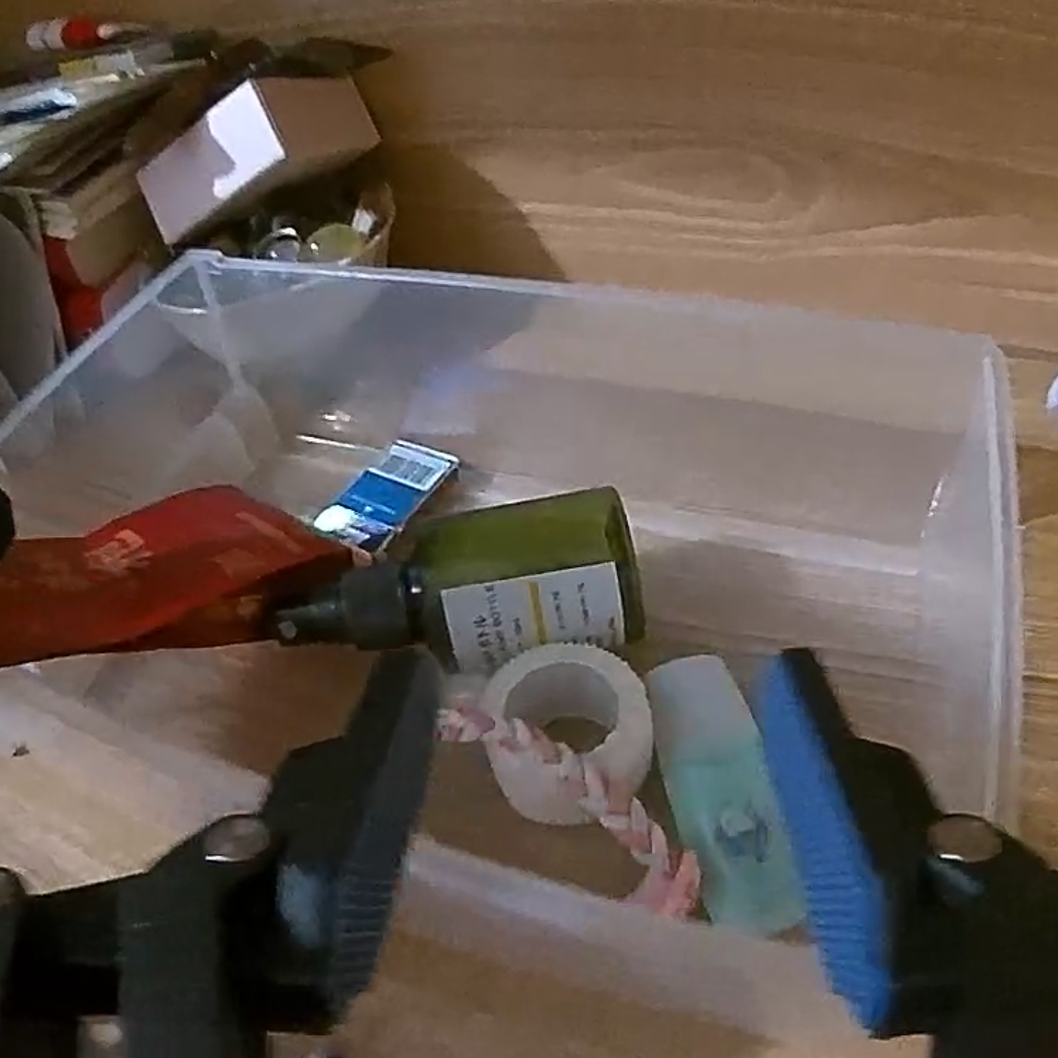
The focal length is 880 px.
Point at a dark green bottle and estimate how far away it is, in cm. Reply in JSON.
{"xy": [501, 582], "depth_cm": 20.2}
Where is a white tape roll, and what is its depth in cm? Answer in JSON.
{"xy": [548, 683], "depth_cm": 19.8}
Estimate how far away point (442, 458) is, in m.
0.285
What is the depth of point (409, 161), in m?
0.352
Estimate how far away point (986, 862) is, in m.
0.072
